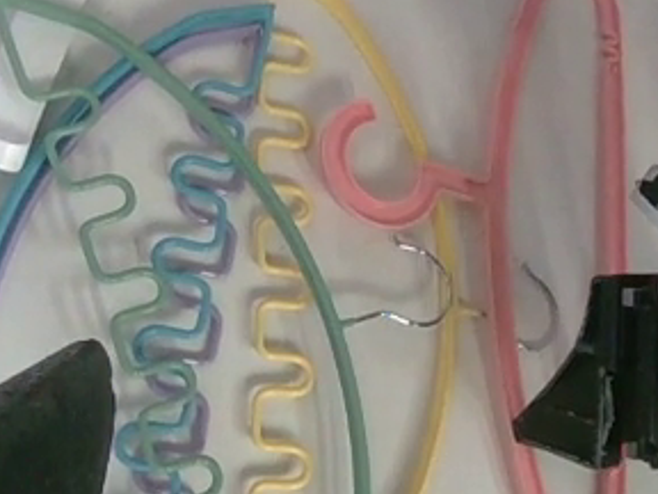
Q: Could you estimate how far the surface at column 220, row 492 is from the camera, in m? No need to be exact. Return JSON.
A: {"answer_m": 0.50}
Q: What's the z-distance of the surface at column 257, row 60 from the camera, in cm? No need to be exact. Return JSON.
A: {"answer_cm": 57}
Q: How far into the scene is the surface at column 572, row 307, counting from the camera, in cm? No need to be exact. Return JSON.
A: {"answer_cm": 63}
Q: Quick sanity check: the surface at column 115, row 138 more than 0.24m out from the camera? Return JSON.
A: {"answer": true}
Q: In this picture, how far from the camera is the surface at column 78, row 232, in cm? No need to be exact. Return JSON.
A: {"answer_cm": 49}
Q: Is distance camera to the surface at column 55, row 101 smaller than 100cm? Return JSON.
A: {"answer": true}
